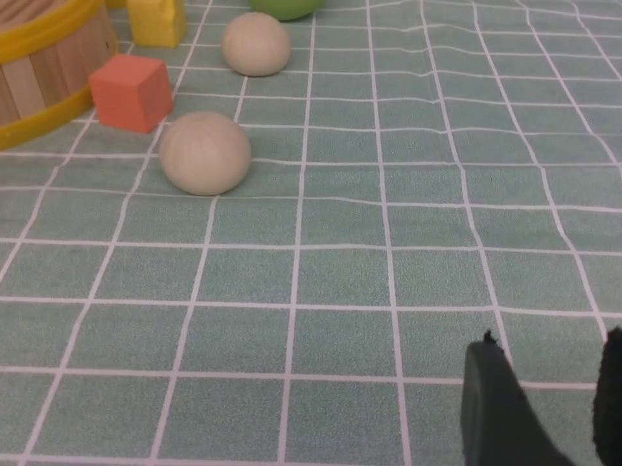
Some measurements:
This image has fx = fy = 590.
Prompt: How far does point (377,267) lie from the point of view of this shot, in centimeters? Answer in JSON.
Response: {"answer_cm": 28.2}

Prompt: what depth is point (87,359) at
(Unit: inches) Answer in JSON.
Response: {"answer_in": 10.0}

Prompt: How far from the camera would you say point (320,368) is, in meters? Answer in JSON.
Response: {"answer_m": 0.240}

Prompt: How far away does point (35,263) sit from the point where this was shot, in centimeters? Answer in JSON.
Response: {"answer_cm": 30.4}

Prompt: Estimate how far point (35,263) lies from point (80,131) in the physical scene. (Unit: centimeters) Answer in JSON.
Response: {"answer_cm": 13.1}

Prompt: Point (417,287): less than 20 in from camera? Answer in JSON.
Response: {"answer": true}

